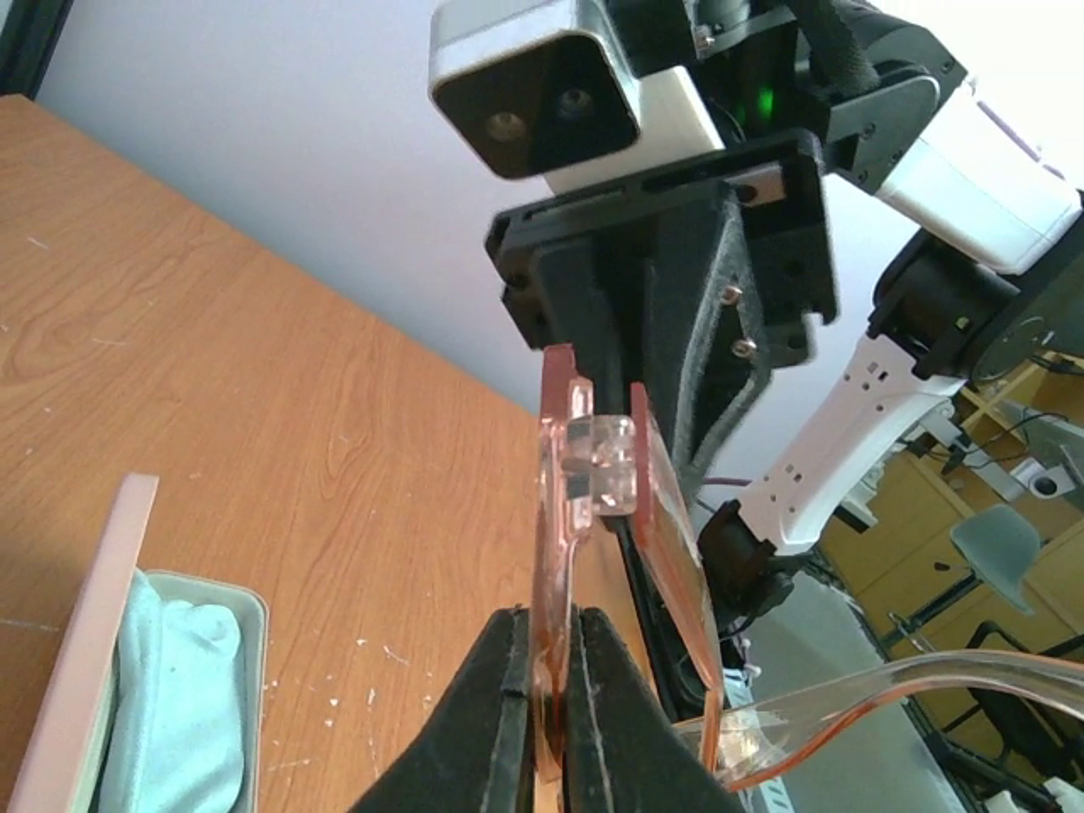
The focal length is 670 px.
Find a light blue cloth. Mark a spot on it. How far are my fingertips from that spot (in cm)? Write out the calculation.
Where the fingertips would meet: pixel (545, 651), depth ≈ 9.5 cm
Light blue cloth: pixel (175, 757), depth ≈ 27.1 cm
Ahead = object depth - fingertip depth = 27.1 - 9.5 = 17.6 cm
Right of the fingertips ≈ -15.1 cm
Down from the fingertips ≈ 10.9 cm
Distance = √(ahead² + right² + down²) = √(17.6² + (-15.1)² + 10.9²) = 25.6 cm
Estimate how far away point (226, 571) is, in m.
0.372
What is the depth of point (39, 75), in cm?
63.2
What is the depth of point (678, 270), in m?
0.166
